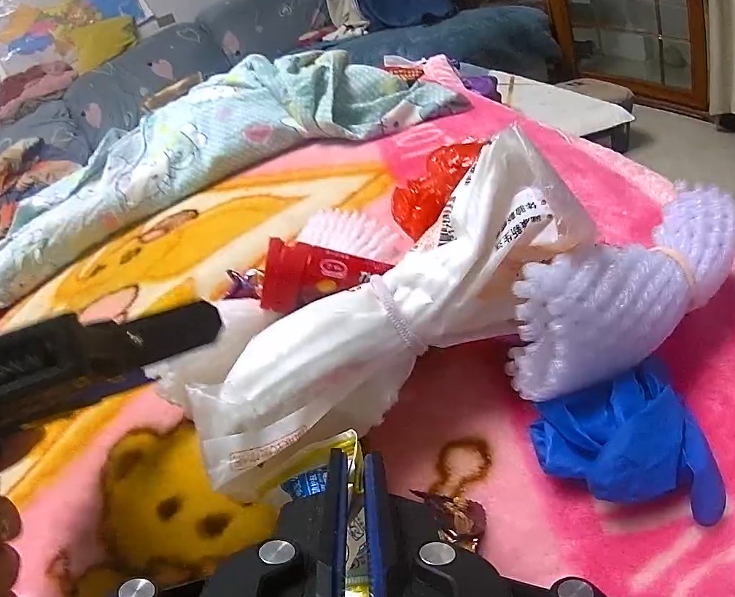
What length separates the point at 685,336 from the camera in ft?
0.56

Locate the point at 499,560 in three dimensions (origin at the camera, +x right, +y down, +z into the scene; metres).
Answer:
(0.046, 0.087, 0.127)

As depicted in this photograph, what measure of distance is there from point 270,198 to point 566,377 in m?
0.33

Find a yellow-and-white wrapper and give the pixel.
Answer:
[359,554]

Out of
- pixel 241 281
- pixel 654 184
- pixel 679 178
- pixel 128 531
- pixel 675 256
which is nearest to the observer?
pixel 675 256

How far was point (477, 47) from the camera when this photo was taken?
1.54 metres

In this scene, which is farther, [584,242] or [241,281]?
[241,281]

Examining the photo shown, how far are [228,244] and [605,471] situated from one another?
32.2 cm

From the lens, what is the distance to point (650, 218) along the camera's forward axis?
0.24 m

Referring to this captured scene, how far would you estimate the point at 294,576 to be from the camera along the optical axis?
0.07 metres

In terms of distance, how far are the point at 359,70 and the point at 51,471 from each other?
0.50 meters

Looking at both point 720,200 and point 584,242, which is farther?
point 720,200

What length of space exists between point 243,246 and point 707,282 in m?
0.31

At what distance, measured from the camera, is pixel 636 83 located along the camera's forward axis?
70.36 inches

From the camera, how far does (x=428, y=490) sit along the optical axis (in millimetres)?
156

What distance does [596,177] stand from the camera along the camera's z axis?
0.29m

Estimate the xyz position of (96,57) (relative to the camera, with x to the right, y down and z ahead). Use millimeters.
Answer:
(-1558, -1485, 2010)

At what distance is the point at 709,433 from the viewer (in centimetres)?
13.3
